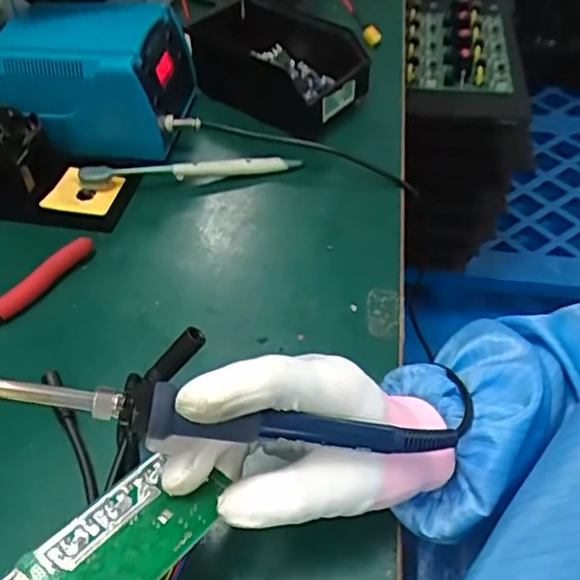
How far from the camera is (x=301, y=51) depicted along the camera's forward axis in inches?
24.95

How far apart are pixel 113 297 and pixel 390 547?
0.257 metres

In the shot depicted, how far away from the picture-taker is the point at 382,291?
44.5 cm

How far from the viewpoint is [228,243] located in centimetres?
47.2

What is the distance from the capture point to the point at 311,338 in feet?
1.367

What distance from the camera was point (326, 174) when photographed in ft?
1.797

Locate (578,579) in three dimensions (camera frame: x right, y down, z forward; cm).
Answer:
(11.3, 11.3, 24.0)

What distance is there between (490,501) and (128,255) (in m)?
0.316

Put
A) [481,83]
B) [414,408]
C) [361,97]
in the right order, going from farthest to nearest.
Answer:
[481,83]
[361,97]
[414,408]

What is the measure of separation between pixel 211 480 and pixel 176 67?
0.419 m

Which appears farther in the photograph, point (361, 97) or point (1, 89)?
point (361, 97)

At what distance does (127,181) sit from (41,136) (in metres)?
0.078

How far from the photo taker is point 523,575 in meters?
0.253

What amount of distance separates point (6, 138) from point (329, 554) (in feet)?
1.253

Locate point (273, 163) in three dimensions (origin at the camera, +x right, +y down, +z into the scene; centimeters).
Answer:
(-1.5, -11.2, 54.5)

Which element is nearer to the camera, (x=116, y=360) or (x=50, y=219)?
(x=116, y=360)

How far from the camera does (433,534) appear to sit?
1.034ft

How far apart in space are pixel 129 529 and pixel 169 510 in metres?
0.019

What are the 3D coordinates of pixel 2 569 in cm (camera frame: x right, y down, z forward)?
(-14.8, 14.4, 31.2)

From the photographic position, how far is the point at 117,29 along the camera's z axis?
0.528 meters

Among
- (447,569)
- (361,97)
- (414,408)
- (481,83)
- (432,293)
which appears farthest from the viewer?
(432,293)

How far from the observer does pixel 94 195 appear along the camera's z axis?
1.676 ft
